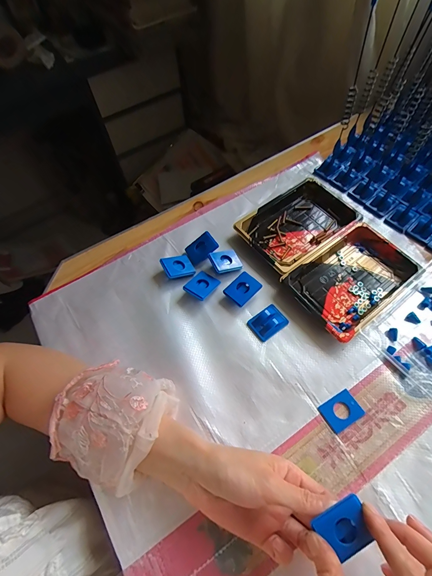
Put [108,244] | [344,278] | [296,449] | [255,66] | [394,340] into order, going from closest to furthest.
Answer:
[296,449] < [394,340] < [344,278] < [108,244] < [255,66]

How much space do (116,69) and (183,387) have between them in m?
0.98

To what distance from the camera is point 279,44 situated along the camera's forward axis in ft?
2.45

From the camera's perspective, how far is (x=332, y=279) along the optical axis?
41.2 centimetres

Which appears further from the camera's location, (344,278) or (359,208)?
(359,208)

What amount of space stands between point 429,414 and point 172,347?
298mm

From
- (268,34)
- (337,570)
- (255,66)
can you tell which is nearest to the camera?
(337,570)

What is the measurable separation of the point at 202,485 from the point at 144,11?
109.9cm

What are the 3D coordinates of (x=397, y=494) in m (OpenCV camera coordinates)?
(0.179, 0.204, 0.294)

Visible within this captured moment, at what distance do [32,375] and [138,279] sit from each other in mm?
170

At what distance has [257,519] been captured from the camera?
0.891 ft

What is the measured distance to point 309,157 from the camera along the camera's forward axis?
534 millimetres

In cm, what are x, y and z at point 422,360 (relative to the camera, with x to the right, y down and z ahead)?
(24.8, 8.7, 35.7)

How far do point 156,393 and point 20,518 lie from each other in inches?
6.52

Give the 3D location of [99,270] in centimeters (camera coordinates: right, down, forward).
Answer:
(-17.2, -2.6, 43.9)

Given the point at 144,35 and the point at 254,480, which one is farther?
the point at 144,35

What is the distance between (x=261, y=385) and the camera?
0.35 metres

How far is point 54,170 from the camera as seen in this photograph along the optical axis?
1.21 meters

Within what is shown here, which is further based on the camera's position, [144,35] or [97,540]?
[144,35]

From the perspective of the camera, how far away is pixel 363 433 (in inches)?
12.62

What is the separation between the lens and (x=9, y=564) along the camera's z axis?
0.23 m

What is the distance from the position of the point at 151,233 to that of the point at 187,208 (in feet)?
0.24

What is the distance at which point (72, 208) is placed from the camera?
142.3 cm
